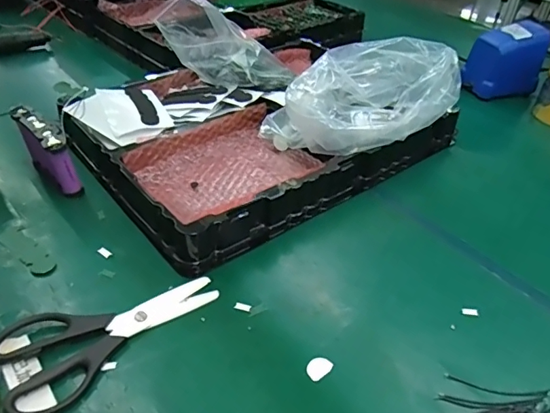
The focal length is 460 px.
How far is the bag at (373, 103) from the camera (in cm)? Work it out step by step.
Endpoints: (259, 129), (460, 78)
Physical size ≈ 26.6 cm
Apparent size = √((460 - 259)² + (129 - 78)²) = 207 px
Distance = focal length · physical size / apparent size = 460 · 26.6 / 207 = 59.1 cm
